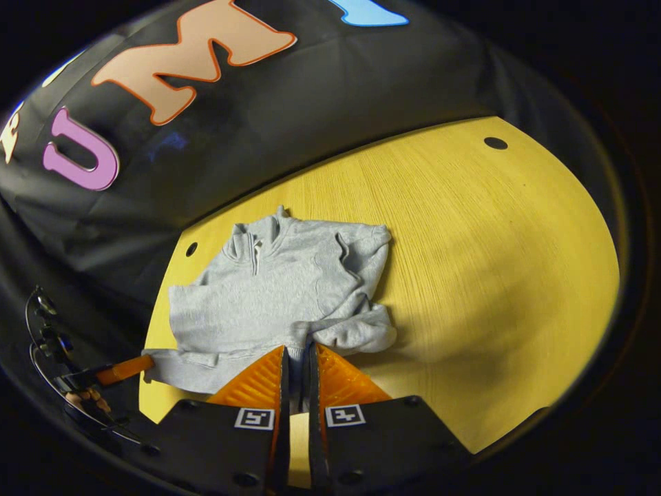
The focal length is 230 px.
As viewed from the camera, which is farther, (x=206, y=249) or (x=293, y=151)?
(x=206, y=249)

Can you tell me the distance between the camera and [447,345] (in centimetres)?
20.9

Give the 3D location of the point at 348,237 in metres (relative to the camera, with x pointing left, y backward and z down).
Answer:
(-0.027, -0.333, -0.018)

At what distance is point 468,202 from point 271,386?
36.9 cm

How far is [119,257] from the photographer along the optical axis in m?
0.474

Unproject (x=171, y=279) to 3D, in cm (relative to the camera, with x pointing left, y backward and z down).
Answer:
(46.2, -52.3, 10.4)

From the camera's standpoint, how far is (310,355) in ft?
0.406

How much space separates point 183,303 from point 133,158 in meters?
0.391

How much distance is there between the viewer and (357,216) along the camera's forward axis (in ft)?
1.259

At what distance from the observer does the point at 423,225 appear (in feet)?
1.044

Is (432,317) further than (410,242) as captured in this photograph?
No

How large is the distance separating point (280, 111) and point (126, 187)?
16.85 inches

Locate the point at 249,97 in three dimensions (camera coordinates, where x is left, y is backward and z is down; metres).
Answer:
(0.130, -0.293, -0.313)

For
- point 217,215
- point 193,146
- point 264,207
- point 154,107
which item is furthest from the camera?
point 217,215

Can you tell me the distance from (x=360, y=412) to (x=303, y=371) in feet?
0.202

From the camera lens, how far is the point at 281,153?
0.425m

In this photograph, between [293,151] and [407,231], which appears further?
[293,151]

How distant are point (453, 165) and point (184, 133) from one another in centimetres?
53.3

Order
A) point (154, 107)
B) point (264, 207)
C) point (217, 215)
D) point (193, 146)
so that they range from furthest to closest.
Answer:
1. point (217, 215)
2. point (264, 207)
3. point (193, 146)
4. point (154, 107)

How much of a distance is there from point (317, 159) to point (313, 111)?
15.6 cm

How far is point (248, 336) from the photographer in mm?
297

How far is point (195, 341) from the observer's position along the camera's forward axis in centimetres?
30.8

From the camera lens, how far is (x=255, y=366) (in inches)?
4.04
